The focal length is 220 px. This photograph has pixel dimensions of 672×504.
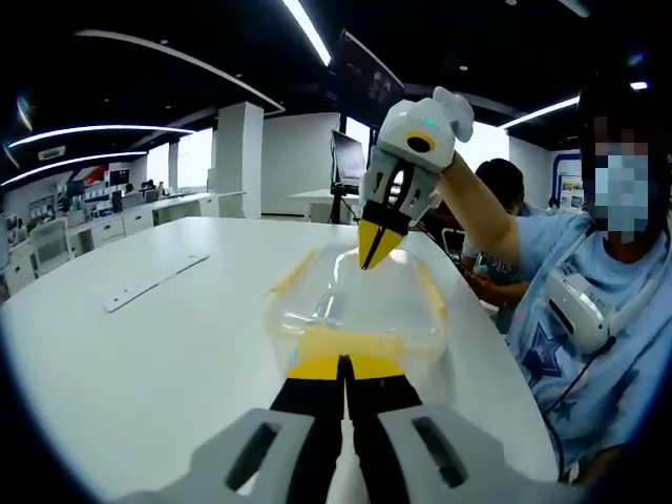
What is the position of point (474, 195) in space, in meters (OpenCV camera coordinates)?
(0.207, -0.085, 0.295)

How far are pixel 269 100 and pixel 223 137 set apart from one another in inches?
47.57

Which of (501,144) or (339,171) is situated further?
(501,144)

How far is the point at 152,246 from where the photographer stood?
0.51 metres

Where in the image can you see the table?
(135, 358)

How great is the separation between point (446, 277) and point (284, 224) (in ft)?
2.04

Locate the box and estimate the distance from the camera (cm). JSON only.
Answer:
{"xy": [357, 305], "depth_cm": 30.9}

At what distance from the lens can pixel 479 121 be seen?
352.8 centimetres

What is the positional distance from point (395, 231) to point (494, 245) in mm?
247

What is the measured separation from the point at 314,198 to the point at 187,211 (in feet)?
6.22

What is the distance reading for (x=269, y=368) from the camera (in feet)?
0.61

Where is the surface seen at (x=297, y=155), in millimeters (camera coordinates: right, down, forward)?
(-962, -2064, 4472)

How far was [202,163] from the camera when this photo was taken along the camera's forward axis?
4.65 metres

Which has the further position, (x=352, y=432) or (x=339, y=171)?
(x=339, y=171)

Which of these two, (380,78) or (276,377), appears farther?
(380,78)

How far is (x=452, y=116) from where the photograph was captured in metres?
0.15

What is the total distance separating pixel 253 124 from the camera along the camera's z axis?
3.77m

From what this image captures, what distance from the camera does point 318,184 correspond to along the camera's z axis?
4.55 m

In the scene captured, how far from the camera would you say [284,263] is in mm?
454
